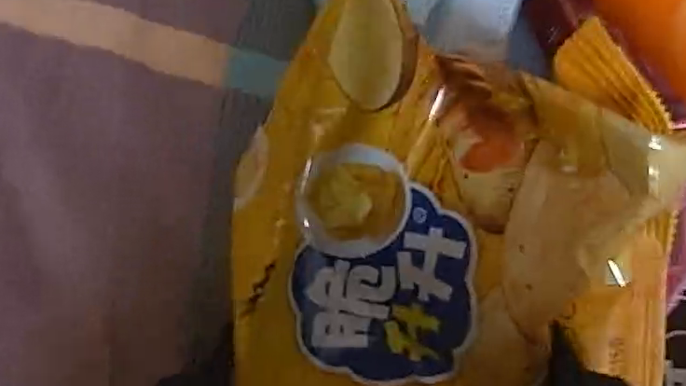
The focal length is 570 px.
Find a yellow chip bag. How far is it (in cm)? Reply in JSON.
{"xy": [426, 208], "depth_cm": 9.4}
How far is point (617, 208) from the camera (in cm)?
8.9
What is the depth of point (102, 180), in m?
0.118
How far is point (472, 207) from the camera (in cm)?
9.4
